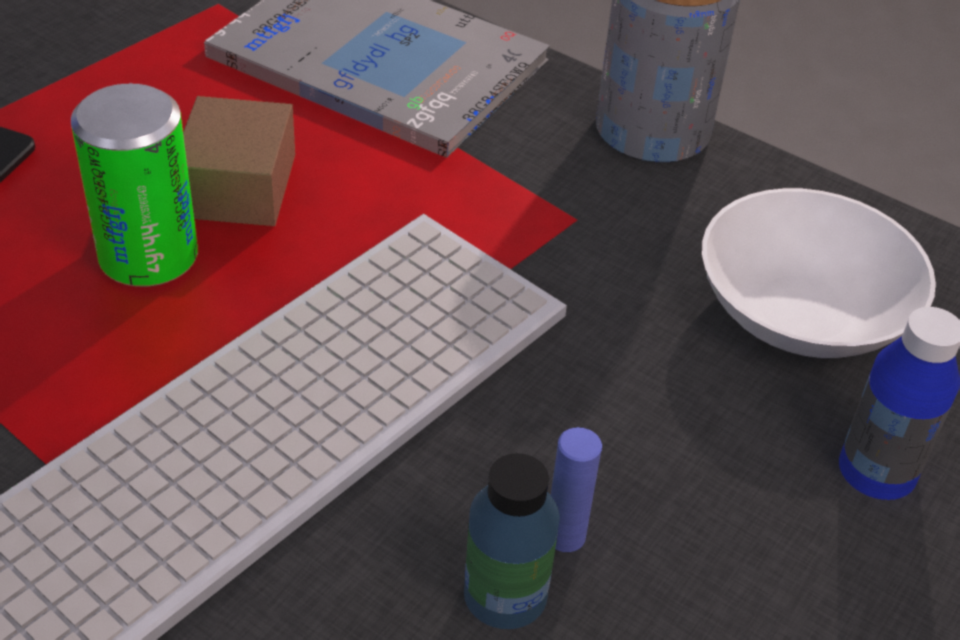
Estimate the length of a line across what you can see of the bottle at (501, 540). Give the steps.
Actual span ≈ 4.4 cm
Opposite edges: (468, 537), (555, 545)
Span in pixels = √((555 − 468)² + (545 − 537)²) = 87 px
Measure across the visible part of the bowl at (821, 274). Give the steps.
Actual span ≈ 15.0 cm
Opposite edges: (702, 248), (932, 299)
Span in pixels = √((932 − 702)² + (299 − 248)²) = 236 px
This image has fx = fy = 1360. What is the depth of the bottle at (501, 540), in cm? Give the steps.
Depth = focal length × actual span / span in pixels = 1360 × 4.4 / 87 = 68.8 cm
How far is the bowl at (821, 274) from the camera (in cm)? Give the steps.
Depth = focal length × actual span / span in pixels = 1360 × 15.0 / 236 = 86.4 cm
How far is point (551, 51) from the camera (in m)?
1.12
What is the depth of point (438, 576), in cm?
75.2
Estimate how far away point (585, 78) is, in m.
1.10
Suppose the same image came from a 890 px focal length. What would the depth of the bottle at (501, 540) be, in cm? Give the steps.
Depth = focal length × actual span / span in pixels = 890 × 4.4 / 87 = 45.0 cm
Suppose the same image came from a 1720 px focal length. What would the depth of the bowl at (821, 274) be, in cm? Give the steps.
Depth = focal length × actual span / span in pixels = 1720 × 15.0 / 236 = 109.3 cm
